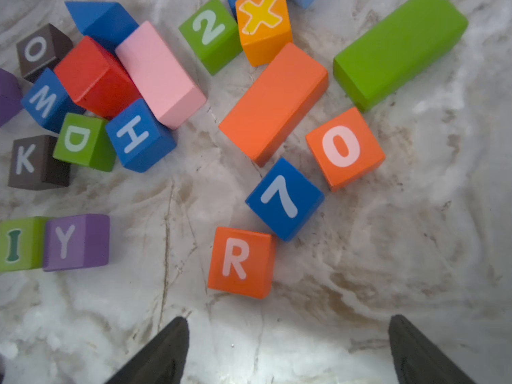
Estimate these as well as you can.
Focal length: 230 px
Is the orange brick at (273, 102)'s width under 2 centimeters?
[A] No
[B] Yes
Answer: A
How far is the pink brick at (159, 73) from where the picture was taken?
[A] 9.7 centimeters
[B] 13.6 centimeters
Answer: B
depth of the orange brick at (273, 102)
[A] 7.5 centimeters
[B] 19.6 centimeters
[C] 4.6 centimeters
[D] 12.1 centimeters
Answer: D
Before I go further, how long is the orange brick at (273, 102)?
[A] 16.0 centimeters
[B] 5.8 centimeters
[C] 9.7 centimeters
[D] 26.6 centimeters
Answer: B
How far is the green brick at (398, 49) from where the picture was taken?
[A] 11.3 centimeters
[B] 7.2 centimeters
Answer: A
